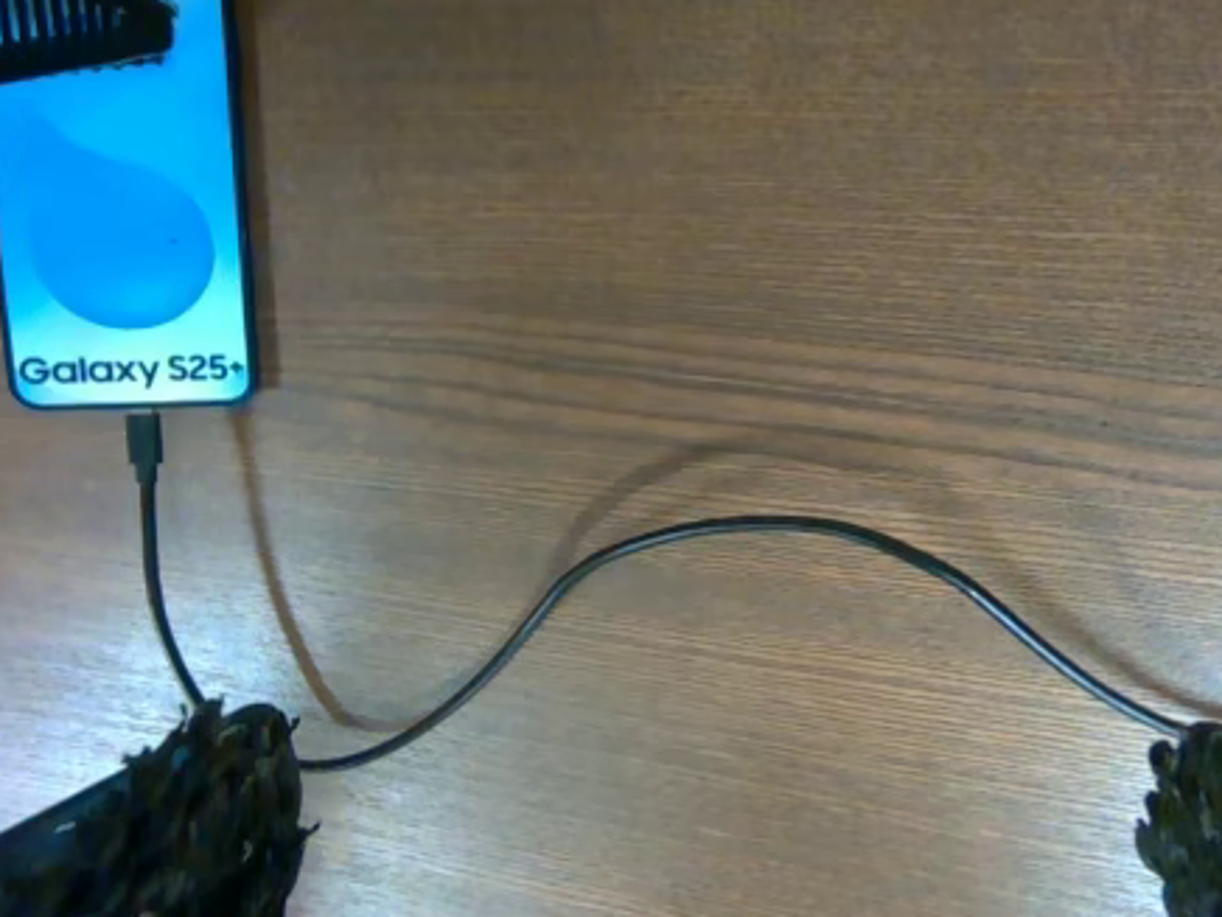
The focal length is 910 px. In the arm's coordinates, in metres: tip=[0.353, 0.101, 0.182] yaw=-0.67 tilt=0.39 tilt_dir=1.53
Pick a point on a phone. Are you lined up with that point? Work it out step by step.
Phone: pixel (110, 138)
Spot straight below the gripper: (890, 473)
Error right in the picture ≈ -0.266 m
Error up in the picture ≈ 0.107 m
Picture right, in the arm's axes = (cos(yaw), sin(yaw)) = (cos(-0.67), sin(-0.67)) = (0.784, -0.621)
Picture up, in the arm's axes = (-sin(yaw), cos(yaw)) = (0.621, 0.784)
Move = error right × picture right + error up × picture up = -0.266 × (0.784, -0.621) + 0.107 × (0.621, 0.784) = (-0.142, 0.249) m
New position = tip + move = (0.353, 0.101) + (-0.142, 0.249) = (0.211, 0.350) m
Length of the move = √((-0.142)² + 0.249²) = 0.287 m
Lined up (within 0.02 m)? 0.287 ≥ 0.02, so no
